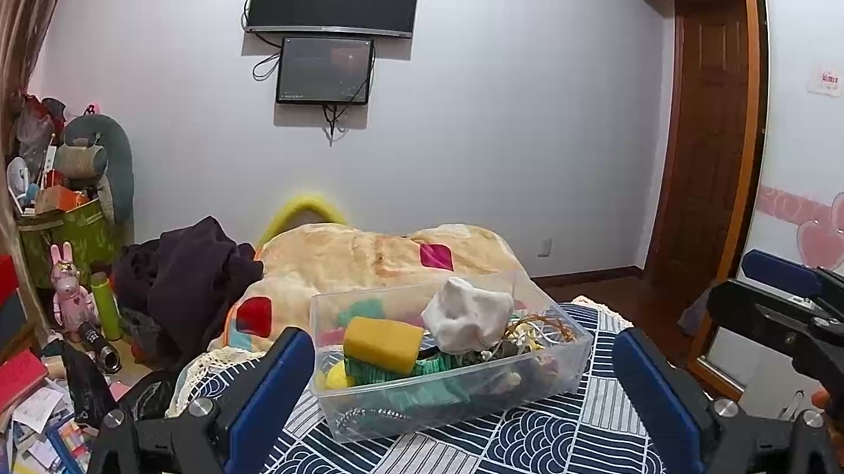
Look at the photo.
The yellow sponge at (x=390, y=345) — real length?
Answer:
2.5 inches
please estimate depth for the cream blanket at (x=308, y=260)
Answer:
30.7 inches
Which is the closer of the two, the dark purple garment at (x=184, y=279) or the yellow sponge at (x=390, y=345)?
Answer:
the yellow sponge
